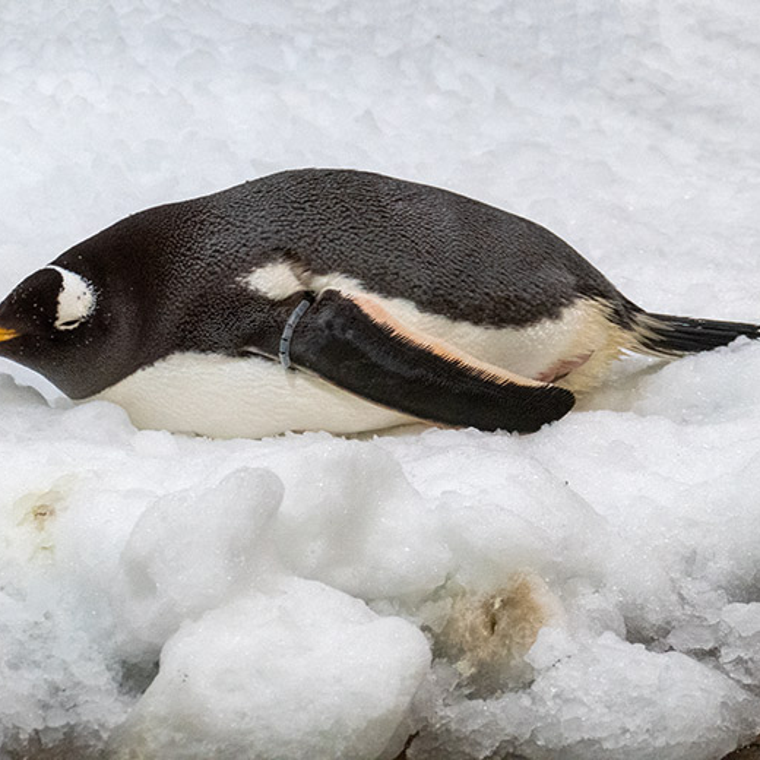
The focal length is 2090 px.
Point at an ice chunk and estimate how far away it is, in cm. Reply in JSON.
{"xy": [281, 681], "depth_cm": 172.0}
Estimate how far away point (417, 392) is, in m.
2.091
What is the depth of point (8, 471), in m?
1.981
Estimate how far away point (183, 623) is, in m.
1.772
